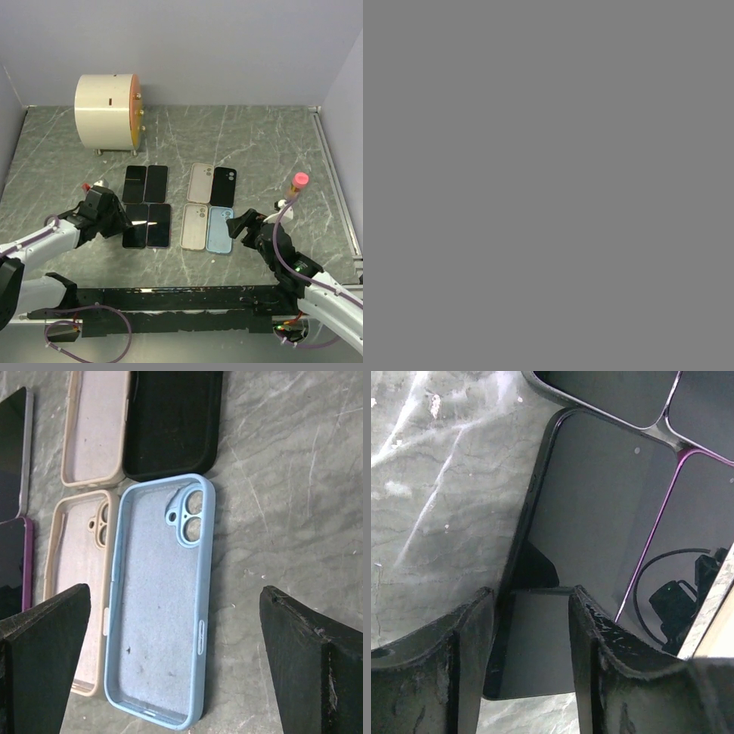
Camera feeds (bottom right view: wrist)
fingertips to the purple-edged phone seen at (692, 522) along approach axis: 4.9 cm
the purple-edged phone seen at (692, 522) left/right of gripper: Right
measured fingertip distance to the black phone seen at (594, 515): 4.7 cm
